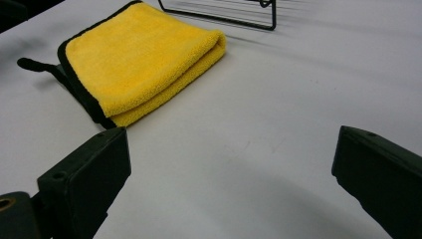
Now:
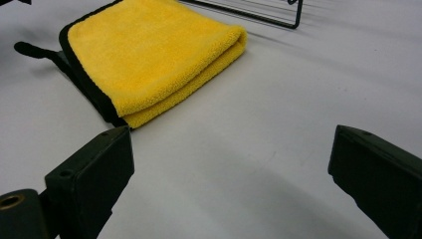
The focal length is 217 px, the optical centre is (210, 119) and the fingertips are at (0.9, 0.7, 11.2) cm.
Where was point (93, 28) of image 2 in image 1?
[88, 42]
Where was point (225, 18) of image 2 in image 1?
[207, 24]
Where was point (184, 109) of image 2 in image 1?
[168, 108]
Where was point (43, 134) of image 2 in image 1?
[41, 139]
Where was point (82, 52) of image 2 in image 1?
[77, 63]
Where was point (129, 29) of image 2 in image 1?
[121, 40]
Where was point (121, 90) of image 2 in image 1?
[110, 94]
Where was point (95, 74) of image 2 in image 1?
[87, 82]
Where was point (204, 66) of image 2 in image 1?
[185, 68]
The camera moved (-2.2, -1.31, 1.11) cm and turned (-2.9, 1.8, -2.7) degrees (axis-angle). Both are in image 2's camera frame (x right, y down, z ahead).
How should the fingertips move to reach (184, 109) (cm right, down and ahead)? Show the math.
In image 1: (168, 108)
Lens distortion: small
Corrected for the turn = (168, 108) rotated by (2.9, -1.8, 2.7) degrees = (162, 95)
Parallax in x = 162 − 184 = -22 px
Pixels from centre = 162 − 210 = -48 px
Depth = (focal length × move right − pixels from centre × move ahead) ÷ parallax = (217 × (-2.2) − (-48) × 1.11) ÷ (-22) = (-477.4 − (-53.28)) ÷ (-22) = -424.12 ÷ (-22) = 19.3 cm
Right of the camera = (x − centre x) × depth ÷ focal length = (184 − 210) × 19.3 ÷ 217 = -2.3 cm
Down from the camera = (y − centre y) × depth ÷ focal length = (109 − 119) × 19.3 ÷ 217 = -0.9 cm
Offset = (right, down, depth) − fingertips = (-2.3, -0.9, 19.3) − (0.9, 0.7, 11.2) = (-3.2, -1.6, 8.1) cm
If I closed now, would that point be between the fingertips? no
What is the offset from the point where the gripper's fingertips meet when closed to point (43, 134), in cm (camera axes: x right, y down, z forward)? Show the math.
In image 1: (41, 139)
Lens distortion: small
Corrected for the turn = (41, 139) rotated by (2.9, -1.8, 2.7) degrees = (30, 120)
Parallax in y = 120 − 134 = -14 px
Pixels from centre = 120 − 119 = 1 px
Depth = (focal length × move down − pixels from centre × move ahead) ÷ parallax = (217 × (-1.31) − 1 × 1.11) ÷ (-14) = (-284.27 − 1.11) ÷ (-14) = -285.38 ÷ (-14) = 20.4 cm
Right of the camera ≈ -15.9 cm
Down from the camera ≈ 1.5 cm
Offset = (right, down, depth) − fingertips = (-15.9, 1.5, 20.4) − (0.9, 0.7, 11.2) = (-16.8, 0.8, 9.2) cm
If I closed now, would that point be between the fingertips? no
